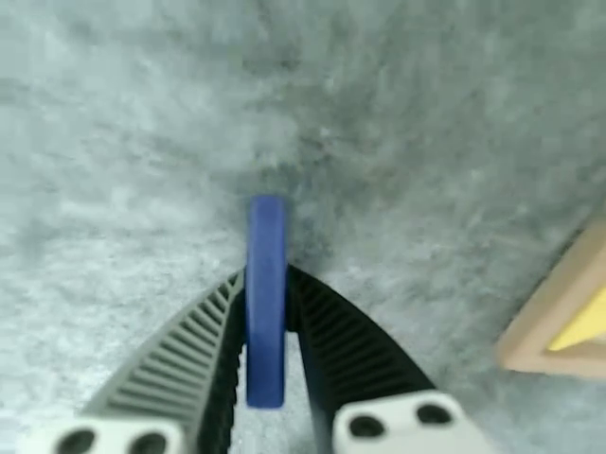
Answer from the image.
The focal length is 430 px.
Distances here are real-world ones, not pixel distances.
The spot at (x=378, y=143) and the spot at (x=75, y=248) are 9 cm apart.
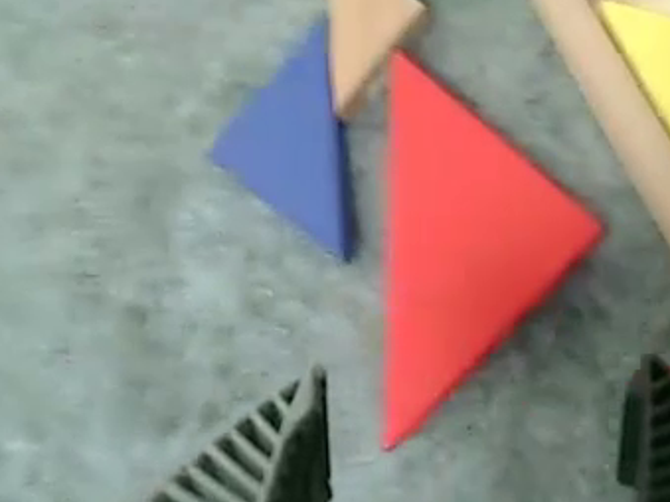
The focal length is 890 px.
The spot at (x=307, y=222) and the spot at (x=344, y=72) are 4 cm apart.
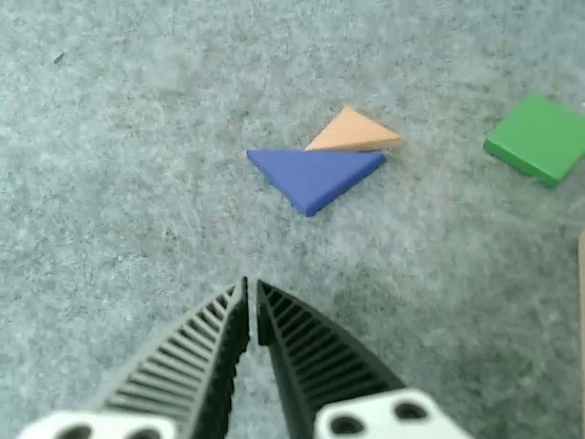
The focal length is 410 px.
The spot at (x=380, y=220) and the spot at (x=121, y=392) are 13 cm apart.
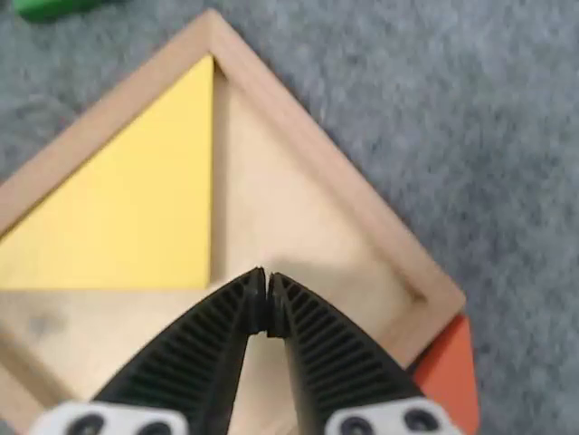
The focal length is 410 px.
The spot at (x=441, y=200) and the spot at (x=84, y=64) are 12 cm apart.
